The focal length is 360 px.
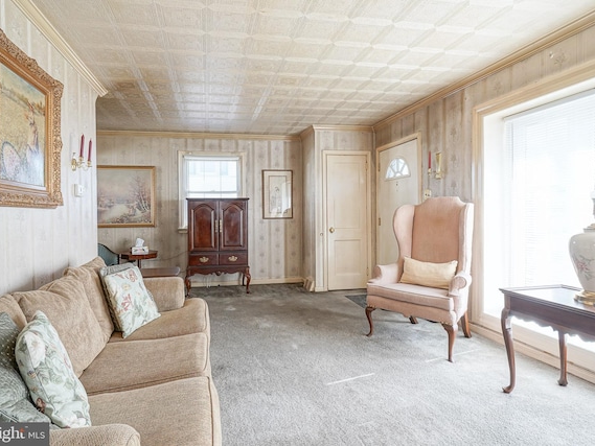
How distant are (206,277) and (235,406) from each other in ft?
12.9

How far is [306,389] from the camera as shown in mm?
2386

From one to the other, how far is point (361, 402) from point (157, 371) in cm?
121

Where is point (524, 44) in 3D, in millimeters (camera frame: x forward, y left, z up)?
(2712, -1736, 1368)

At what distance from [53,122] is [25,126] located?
0.39m

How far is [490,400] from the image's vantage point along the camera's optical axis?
2.17m

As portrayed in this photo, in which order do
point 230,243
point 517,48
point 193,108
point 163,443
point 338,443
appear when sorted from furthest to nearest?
point 230,243, point 193,108, point 517,48, point 338,443, point 163,443

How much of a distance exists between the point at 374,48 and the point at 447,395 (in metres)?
2.57

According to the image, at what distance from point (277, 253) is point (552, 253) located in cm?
407

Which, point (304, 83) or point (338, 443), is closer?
point (338, 443)

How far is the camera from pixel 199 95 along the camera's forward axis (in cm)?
399

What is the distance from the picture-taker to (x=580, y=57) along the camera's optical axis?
241 cm

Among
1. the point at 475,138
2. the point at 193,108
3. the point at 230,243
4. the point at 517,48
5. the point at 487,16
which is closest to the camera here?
the point at 487,16

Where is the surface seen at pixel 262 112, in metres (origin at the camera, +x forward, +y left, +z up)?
(4.68, 0.44, 1.42)

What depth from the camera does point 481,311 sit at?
11.1ft

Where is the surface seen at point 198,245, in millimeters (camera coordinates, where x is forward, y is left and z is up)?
(5339, 1435, -333)

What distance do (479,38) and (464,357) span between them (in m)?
2.45

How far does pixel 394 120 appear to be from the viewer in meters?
4.89

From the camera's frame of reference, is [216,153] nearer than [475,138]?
No

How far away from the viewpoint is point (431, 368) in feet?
8.76

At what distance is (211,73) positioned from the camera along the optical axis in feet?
11.0

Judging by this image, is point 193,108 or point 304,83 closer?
point 304,83

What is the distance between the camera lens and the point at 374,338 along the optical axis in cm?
333
